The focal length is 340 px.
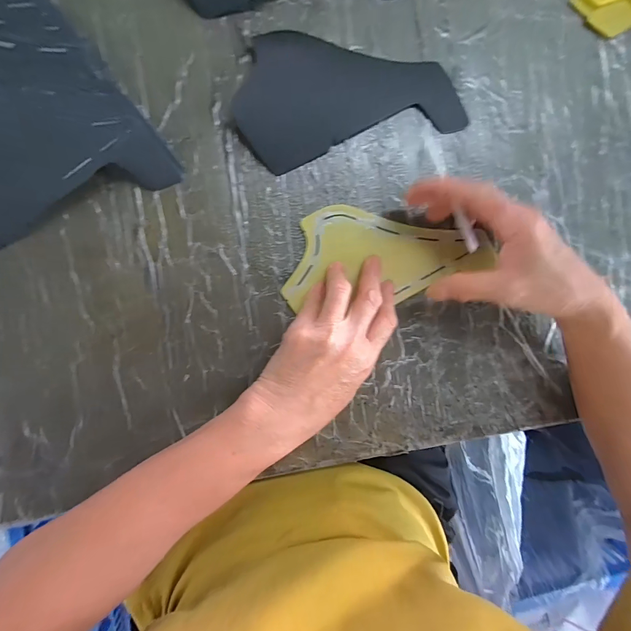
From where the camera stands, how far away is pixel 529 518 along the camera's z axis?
2.261 feet

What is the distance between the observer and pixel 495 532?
0.538 meters

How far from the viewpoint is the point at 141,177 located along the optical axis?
0.912 ft

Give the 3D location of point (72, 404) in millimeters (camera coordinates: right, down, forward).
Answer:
(-201, 73, 283)

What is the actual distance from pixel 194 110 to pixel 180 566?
0.410 meters

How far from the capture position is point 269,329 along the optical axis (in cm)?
29.9

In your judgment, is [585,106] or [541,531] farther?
[541,531]

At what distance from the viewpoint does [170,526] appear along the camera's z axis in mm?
223

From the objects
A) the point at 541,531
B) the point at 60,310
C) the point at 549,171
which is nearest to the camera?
the point at 60,310

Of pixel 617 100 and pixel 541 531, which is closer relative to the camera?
pixel 617 100

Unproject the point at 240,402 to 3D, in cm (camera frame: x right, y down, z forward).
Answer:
(-5.3, 6.2, 24.2)

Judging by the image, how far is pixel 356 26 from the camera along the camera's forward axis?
291mm

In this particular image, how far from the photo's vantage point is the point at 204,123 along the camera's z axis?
28.5cm

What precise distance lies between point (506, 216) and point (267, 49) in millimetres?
235

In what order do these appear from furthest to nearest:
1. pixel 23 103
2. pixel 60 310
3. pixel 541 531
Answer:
pixel 541 531 > pixel 60 310 > pixel 23 103

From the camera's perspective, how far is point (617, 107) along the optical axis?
1.016 ft

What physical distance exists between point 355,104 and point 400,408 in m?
0.268

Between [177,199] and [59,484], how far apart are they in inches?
10.09

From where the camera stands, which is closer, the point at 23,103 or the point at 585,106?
the point at 23,103

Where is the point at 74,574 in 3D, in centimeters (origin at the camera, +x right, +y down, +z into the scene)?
(-14.7, 15.8, 20.9)

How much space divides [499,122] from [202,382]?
34.6 cm

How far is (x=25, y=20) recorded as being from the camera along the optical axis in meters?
0.250

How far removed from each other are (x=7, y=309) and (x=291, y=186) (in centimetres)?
25.4
